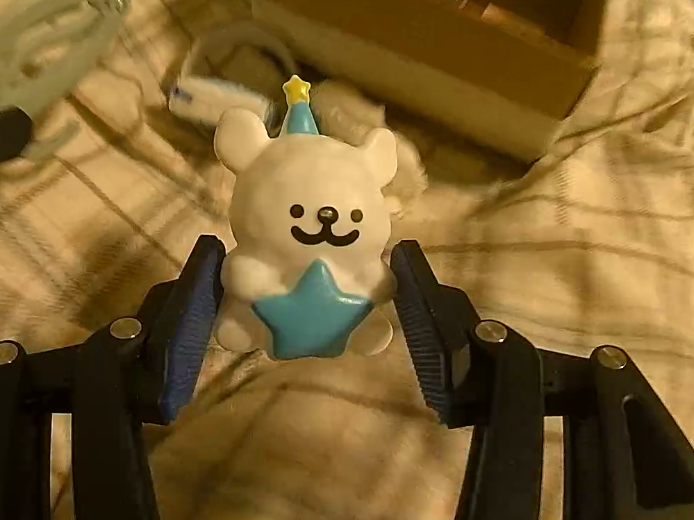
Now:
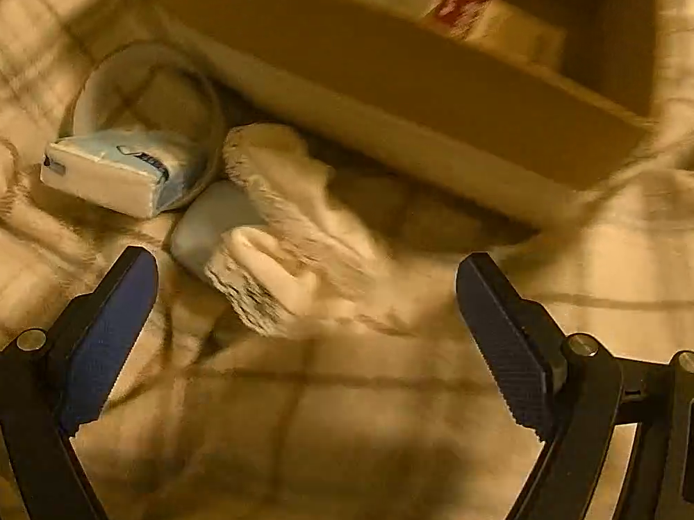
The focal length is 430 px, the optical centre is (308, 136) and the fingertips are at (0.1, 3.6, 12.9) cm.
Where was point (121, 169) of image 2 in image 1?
[238, 98]
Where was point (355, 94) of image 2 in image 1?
[405, 53]
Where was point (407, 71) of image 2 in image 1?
[441, 34]
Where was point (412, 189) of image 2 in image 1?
[436, 141]
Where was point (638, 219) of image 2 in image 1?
[602, 162]
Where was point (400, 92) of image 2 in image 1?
[436, 50]
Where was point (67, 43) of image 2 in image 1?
[168, 19]
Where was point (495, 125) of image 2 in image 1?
[495, 71]
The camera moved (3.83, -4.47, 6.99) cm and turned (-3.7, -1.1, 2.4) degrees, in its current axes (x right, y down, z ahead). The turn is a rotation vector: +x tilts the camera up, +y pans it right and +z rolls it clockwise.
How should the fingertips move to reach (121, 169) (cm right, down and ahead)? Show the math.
Match in image 1: (238, 98)
Lens distortion: too large to triangulate
Depth by eye ≈ 14.8 cm
Right of the camera ≈ -6.9 cm
Down from the camera ≈ 1.2 cm
Offset = (right, down, depth) - fingertips = (-6.9, 1.2, 14.8) - (0.1, 3.6, 12.9) = (-7.0, -2.4, 1.9) cm
Between the fingers? no
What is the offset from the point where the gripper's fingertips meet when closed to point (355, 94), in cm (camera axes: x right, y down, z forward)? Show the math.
Match in image 1: (405, 53)
Lens distortion: small
With the camera's turn undone = (405, 53) rotated by (3.7, 1.1, -2.4) degrees = (411, 19)
Parallax in y = 19 - 94 = -75 px
Pixels from centre = 19 - 136 = -117 px
Depth = (focal length · move down - pixels from centre · move ahead) / parallax = (430 · (-4.47) - (-117) · 6.99) / (-75) = (-1922.1 - (-817.83)) / (-75) = -1104.27 / (-75) = 14.7 cm
Right of the camera = (x - centre x) · depth / focal length = (355 - 308) · 14.7 / 430 = 1.6 cm
Down from the camera = (y - centre y) · depth / focal length = (94 - 136) · 14.7 / 430 = -1.4 cm
Offset = (right, down, depth) - fingertips = (1.6, -1.4, 14.7) - (0.1, 3.6, 12.9) = (1.5, -5.0, 1.8) cm
Between the fingers? no
